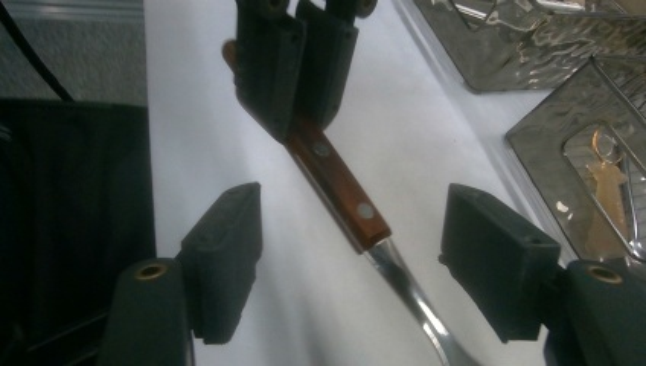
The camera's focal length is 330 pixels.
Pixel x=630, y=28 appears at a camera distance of 258 mm.
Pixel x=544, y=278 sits 68 mm from the camera.
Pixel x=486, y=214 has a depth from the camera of 79 mm.
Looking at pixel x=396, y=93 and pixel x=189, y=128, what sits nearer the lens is pixel x=189, y=128.
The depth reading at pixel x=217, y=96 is 203 mm.
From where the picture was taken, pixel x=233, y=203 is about 83 mm away.
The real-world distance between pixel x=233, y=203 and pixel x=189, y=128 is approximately 122 mm.
